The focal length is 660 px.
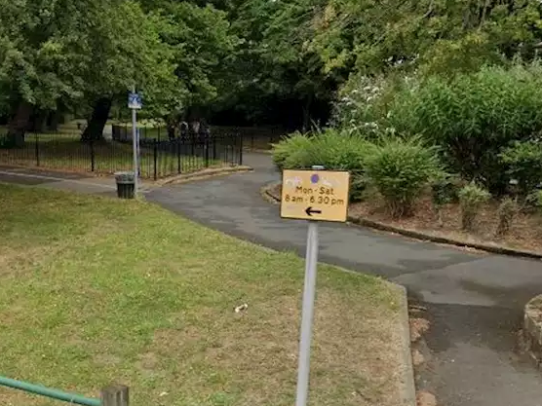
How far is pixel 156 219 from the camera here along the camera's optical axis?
13.3 metres

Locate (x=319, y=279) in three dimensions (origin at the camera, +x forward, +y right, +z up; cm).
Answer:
(952, 63, -107)

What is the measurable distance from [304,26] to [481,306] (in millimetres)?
4192

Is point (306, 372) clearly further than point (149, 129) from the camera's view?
No

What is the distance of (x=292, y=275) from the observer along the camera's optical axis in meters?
9.56

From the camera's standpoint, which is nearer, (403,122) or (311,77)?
(403,122)

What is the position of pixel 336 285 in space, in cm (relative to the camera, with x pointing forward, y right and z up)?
(920, 83, -111)

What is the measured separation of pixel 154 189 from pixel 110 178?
2.05m

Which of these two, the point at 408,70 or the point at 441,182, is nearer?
the point at 408,70

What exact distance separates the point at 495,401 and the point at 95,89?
8308 mm

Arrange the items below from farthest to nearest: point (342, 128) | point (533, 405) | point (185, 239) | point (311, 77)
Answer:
1. point (311, 77)
2. point (342, 128)
3. point (185, 239)
4. point (533, 405)

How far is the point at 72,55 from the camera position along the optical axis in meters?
10.0

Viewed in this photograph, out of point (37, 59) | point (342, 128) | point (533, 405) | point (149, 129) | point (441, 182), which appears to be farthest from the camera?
point (149, 129)

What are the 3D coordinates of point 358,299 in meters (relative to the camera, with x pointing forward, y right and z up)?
(8.63, 1.04, -1.21)

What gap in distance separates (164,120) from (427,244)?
2485 centimetres

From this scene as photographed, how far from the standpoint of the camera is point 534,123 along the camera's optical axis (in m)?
14.4

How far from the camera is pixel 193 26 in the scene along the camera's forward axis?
86.2ft

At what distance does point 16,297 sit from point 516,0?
6605mm

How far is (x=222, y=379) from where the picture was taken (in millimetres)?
5938

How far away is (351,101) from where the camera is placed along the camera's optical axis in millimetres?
21598

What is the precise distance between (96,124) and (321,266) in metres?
22.4

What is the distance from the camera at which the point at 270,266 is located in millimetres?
9997

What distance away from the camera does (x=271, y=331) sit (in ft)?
23.8
